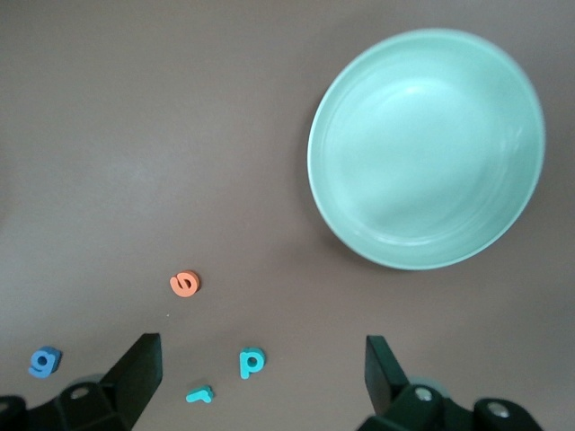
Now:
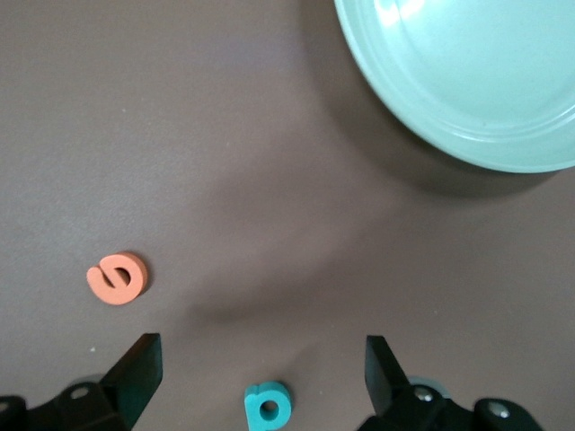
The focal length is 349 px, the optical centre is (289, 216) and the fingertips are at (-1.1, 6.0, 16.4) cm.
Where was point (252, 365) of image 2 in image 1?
[247, 337]
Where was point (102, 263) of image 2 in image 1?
[178, 276]
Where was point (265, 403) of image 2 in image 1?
[250, 358]
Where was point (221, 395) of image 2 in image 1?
[228, 349]
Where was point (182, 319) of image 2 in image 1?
[215, 308]
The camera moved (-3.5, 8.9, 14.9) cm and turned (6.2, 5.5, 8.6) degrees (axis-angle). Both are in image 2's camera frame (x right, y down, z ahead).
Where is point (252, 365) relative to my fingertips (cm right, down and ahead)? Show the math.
Same point in image 1: (247, 337)
Lens distortion: small
Without the rotation = (247, 337) rotated by (-6.2, -5.5, -8.6) degrees = (233, 391)
Shift in y = 391 - 365 = 26 px
Pixels from centre = 391 - 216 = 175 px
Depth = (focal length × move down - pixels from centre × move ahead) / shift = (349 × 8.9 - 175 × 14.9) / 26 = (3106.1 - 2607.5) / 26 = 498.6 / 26 = 19.2 cm
Right of the camera = (x - centre x) × depth / focal length = (252 - 289) × 19.2 / 349 = -2.0 cm
Down from the camera = (y - centre y) × depth / focal length = (365 - 216) × 19.2 / 349 = 8.2 cm
From the fingertips = (right, down, depth) - fingertips = (-2.0, 8.2, 19.2) - (-1.1, 6.0, 16.4) = (-0.9, 2.2, 2.8) cm
Between the fingers? no
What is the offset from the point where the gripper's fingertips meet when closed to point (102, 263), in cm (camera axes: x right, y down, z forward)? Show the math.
Same point in image 1: (178, 276)
Lens distortion: small
Without the rotation = (178, 276) rotated by (-6.2, -5.5, -8.6) degrees = (150, 338)
Shift in y = 338 - 263 = 75 px
Pixels from centre = 338 - 216 = 122 px
Depth = (focal length × move down - pixels from centre × move ahead) / shift = (349 × 8.9 - 122 × 14.9) / 75 = (3106.1 - 1817.8) / 75 = 1288.3 / 75 = 17.2 cm
Right of the camera = (x - centre x) × depth / focal length = (102 - 289) × 17.2 / 349 = -9.2 cm
Down from the camera = (y - centre y) × depth / focal length = (263 - 216) × 17.2 / 349 = 2.3 cm
From the fingertips = (right, down, depth) - fingertips = (-9.2, 2.3, 17.2) - (-1.1, 6.0, 16.4) = (-8.1, -3.7, 0.8) cm
Between the fingers? no
